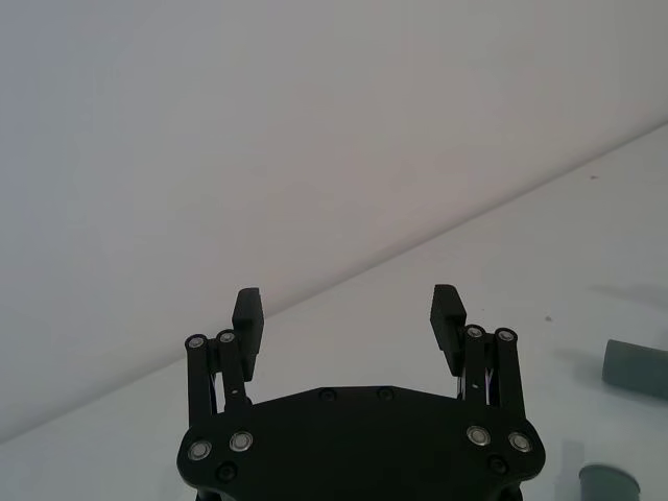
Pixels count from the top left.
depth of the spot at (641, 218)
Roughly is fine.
0.41 metres
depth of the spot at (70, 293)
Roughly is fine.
0.33 metres
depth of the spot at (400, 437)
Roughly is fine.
0.10 metres
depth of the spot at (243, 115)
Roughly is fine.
0.33 metres
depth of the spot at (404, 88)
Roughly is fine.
0.38 metres
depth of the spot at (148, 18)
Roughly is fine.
0.27 metres
